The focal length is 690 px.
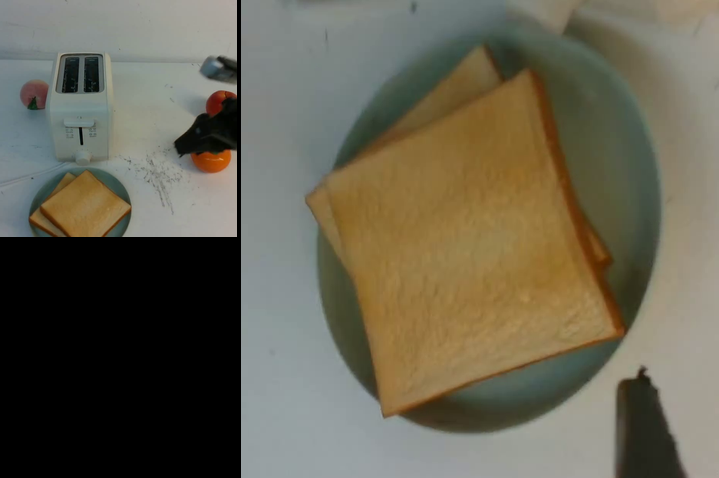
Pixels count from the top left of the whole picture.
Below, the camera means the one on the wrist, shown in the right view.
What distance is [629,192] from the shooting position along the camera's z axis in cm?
30.7

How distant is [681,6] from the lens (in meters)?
0.257

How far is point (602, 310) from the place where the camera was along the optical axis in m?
0.277

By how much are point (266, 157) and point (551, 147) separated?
8.77 inches

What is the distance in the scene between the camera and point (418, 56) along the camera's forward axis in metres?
0.391

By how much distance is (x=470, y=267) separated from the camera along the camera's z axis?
1.005 feet

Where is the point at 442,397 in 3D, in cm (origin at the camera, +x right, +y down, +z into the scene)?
(-1.8, 7.7, 33.8)

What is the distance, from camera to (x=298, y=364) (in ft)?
1.319

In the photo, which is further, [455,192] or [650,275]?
[455,192]

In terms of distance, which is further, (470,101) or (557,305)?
(470,101)

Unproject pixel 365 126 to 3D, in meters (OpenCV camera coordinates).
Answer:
(-0.059, -0.057, 0.360)

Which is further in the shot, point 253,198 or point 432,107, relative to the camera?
point 253,198

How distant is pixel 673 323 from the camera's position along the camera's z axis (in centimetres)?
29.7

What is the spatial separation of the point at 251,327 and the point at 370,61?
17.5 centimetres

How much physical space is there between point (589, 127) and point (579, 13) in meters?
0.059

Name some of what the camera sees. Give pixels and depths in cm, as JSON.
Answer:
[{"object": "toast", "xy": [466, 241], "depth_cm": 30.8}]

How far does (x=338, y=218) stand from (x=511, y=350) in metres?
0.111

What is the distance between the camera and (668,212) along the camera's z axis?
0.306 metres
